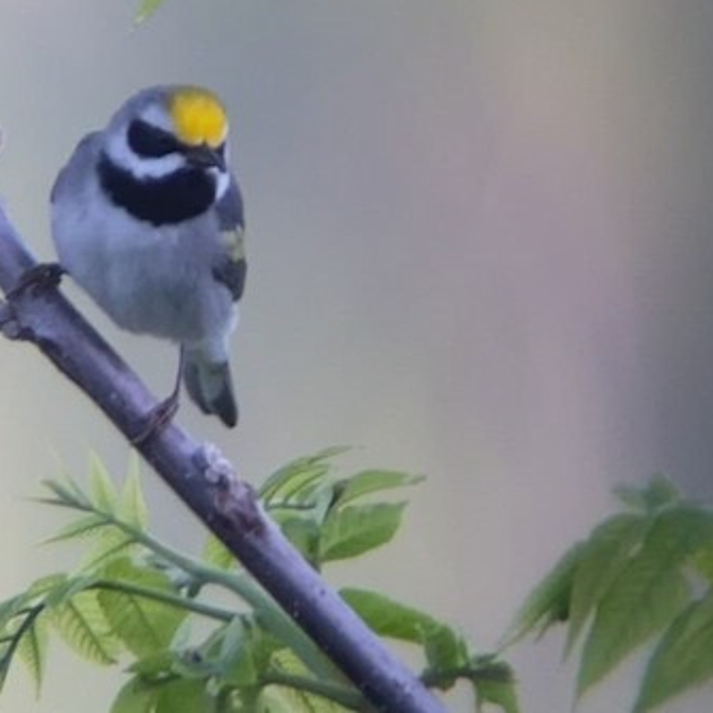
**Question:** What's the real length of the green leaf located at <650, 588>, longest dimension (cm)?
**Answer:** Roughly 6.4 cm

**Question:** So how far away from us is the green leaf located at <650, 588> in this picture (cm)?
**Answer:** Roughly 83.8 cm

